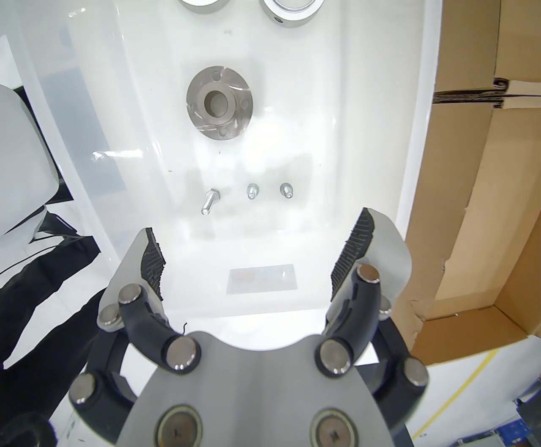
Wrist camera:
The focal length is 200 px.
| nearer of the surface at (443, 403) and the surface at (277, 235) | The surface at (277, 235) |
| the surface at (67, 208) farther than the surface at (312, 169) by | 37 cm |
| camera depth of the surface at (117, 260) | 14 cm |
